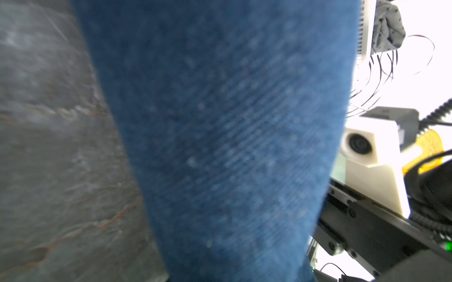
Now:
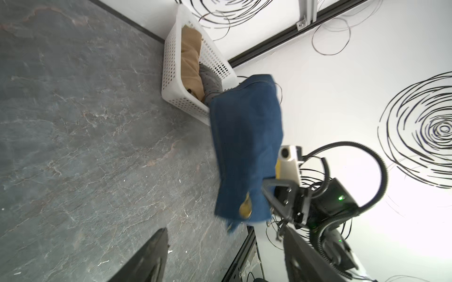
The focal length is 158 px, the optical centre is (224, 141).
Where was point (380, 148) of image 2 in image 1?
out of view
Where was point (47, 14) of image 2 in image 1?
out of view
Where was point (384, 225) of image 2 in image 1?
out of view
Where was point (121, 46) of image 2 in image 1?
out of view
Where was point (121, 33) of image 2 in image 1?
out of view
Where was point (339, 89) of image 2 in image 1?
out of view
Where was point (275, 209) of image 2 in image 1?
moved
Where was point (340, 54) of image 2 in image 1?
out of view
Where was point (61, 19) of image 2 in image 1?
out of view
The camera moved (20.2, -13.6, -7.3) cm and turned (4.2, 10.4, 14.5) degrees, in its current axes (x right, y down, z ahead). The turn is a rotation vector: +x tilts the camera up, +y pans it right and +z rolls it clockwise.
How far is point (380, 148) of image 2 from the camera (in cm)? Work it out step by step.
Same point in image 1: out of view, so can't triangulate
Depth: about 54.6 cm
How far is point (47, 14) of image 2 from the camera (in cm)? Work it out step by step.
Same point in image 1: out of view, so can't triangulate
Depth: about 24.1 cm
